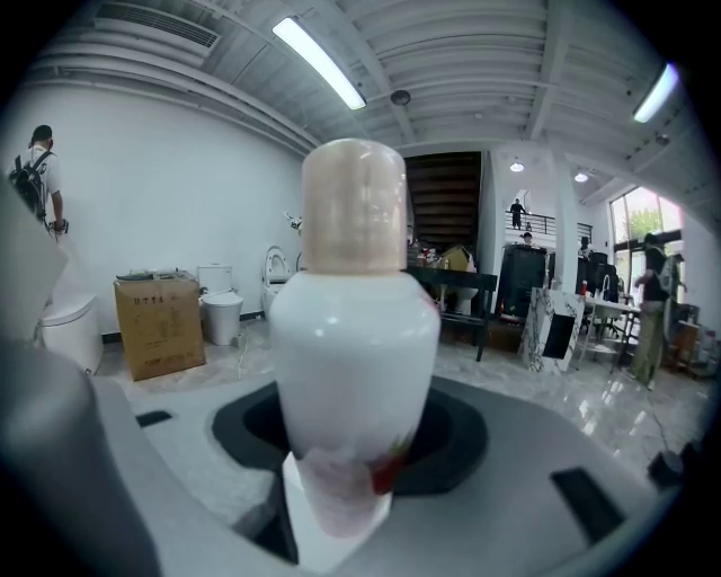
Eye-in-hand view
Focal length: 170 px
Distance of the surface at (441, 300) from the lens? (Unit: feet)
5.9 ft

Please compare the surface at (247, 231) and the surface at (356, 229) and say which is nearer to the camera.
The surface at (356, 229)

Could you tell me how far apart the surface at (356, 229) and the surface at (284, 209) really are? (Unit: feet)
8.2 ft

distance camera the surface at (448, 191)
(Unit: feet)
8.2 ft

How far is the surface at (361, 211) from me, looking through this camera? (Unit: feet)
0.2 ft

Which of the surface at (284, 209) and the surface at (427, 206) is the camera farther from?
The surface at (427, 206)

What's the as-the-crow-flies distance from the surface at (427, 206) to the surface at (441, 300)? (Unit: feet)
6.8 ft

